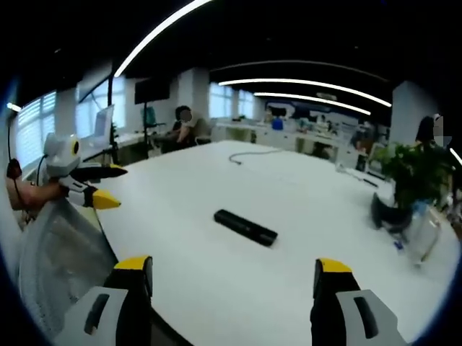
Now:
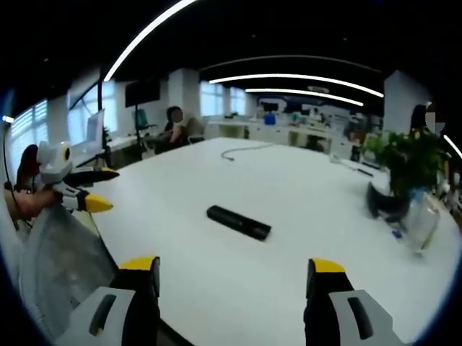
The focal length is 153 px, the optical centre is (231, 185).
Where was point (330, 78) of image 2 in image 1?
[339, 85]
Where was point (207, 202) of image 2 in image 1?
[214, 205]
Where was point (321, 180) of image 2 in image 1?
[327, 189]
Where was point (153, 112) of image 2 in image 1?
[162, 110]
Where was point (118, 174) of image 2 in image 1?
[126, 172]
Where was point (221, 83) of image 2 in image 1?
[230, 86]
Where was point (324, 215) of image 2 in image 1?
[329, 224]
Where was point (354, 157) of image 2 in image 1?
[359, 166]
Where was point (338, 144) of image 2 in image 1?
[345, 152]
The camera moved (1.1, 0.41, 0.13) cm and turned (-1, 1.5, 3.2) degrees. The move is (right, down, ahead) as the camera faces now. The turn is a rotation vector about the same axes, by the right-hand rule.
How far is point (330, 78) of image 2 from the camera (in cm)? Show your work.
Same point in image 1: (339, 85)
Lens distortion: too large to triangulate
Estimated depth ≈ 295.9 cm
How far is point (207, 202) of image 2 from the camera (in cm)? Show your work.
Same point in image 1: (214, 205)
Lens distortion: small
Corrected for the turn = (214, 205) rotated by (1, -1.5, -3.2) degrees = (211, 203)
Shift in x = 211 − 207 = 4 px, too small to triangulate
Estimated depth ≈ 40.5 cm
